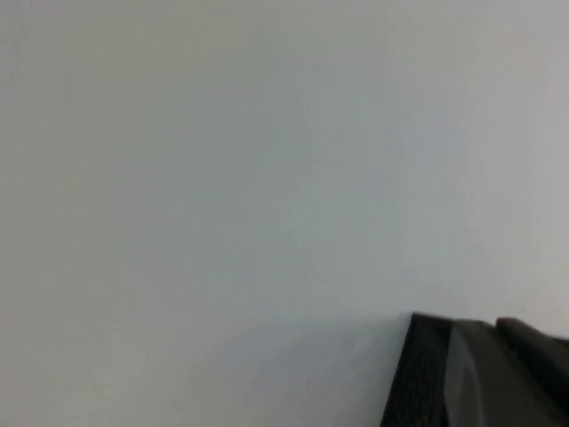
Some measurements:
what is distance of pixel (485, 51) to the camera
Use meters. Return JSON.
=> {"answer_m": 0.570}
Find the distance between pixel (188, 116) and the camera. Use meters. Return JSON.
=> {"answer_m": 0.535}
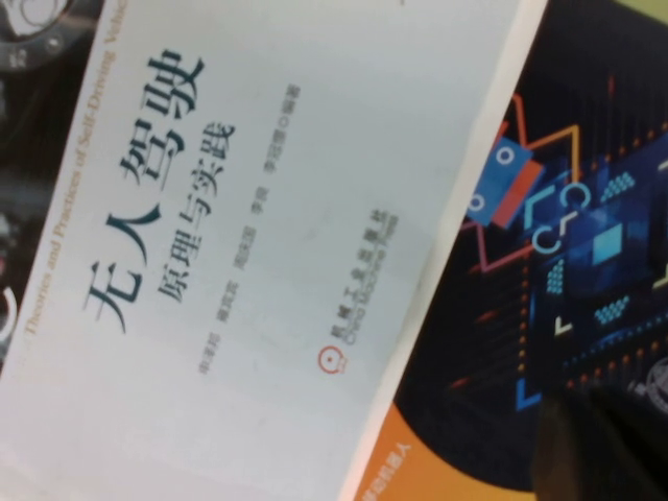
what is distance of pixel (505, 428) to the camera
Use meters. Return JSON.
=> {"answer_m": 0.152}
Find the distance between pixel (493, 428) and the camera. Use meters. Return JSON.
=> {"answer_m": 0.153}
